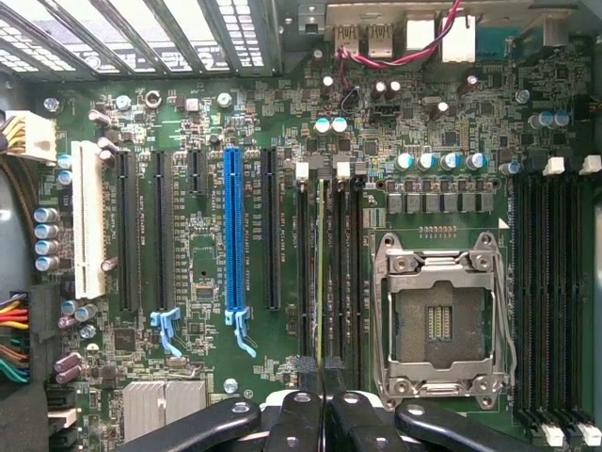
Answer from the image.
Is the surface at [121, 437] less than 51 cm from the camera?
Yep.
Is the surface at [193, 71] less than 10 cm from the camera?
Nope.
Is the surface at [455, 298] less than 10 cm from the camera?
Nope.
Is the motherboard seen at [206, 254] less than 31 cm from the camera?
Yep.
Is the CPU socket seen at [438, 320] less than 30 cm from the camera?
Yep.
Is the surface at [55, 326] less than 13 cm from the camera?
Nope.
